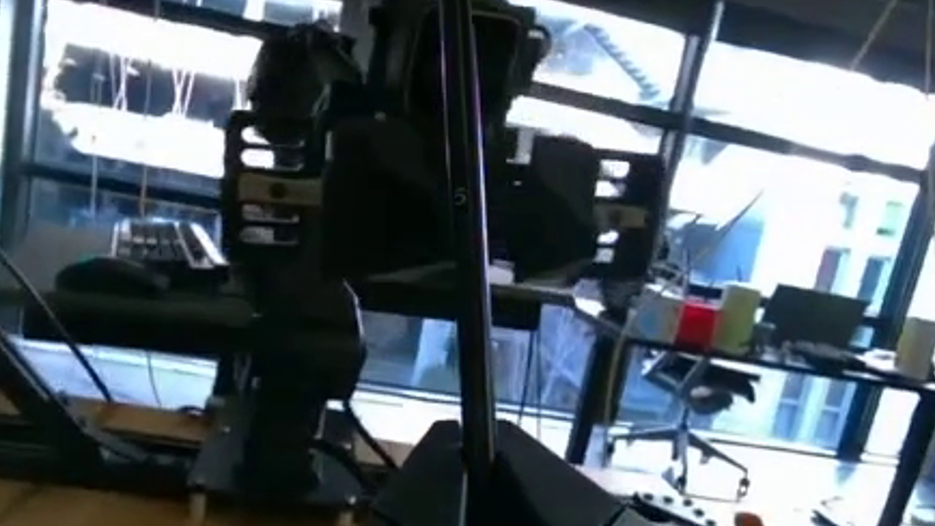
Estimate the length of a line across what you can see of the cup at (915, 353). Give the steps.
Real span: about 19.8 cm
Endpoints: (909, 376), (926, 320)
Apparent span = sqrt((926 - 909)^2 + (376 - 320)^2) = 59 px
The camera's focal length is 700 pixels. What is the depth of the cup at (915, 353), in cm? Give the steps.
Distance = focal length * real span / apparent span = 700 * 19.8 / 59 = 234.9 cm
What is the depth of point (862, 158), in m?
3.654
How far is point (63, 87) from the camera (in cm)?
319.8
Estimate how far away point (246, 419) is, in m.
0.527
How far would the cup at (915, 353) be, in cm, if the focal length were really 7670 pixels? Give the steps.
Distance = focal length * real span / apparent span = 7670 * 19.8 / 59 = 2574.0 cm
